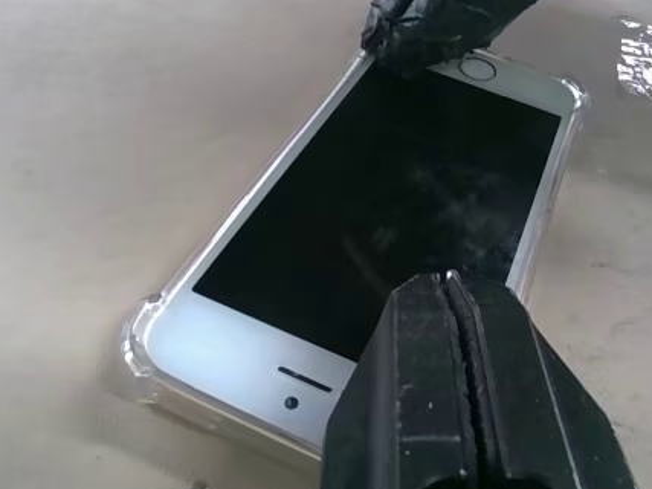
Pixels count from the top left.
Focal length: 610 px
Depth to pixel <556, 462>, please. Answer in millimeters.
55 mm.
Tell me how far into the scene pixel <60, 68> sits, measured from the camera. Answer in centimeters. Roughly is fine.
15 cm.
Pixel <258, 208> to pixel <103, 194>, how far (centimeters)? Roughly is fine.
3 cm.
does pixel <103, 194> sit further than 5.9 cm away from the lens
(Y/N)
Y.
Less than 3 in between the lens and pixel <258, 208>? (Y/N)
N.
